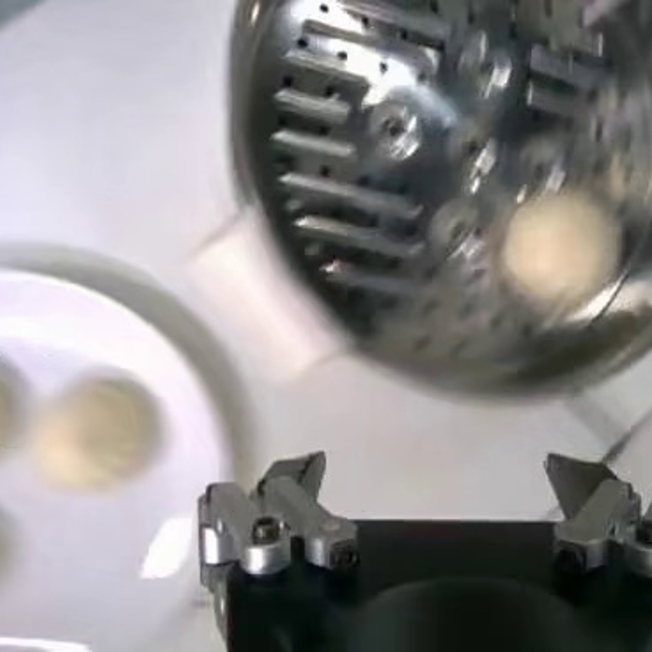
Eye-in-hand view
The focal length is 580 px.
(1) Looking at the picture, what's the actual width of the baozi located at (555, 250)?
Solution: 71 millimeters
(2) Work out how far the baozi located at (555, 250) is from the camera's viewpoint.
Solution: 348 millimeters
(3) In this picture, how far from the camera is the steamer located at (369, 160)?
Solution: 348 millimeters
